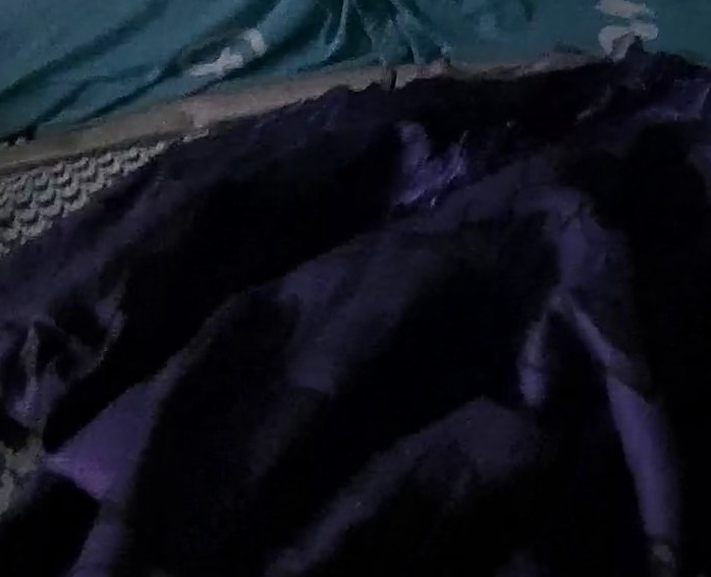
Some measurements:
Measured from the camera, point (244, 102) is 516 millimeters away.
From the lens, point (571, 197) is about 232 millimeters away.
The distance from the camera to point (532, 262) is 222 millimeters.
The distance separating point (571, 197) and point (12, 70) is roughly 525 millimeters.
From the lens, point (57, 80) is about 573 millimeters away.
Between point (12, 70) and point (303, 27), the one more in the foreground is point (303, 27).
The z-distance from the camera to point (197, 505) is 174 millimeters.
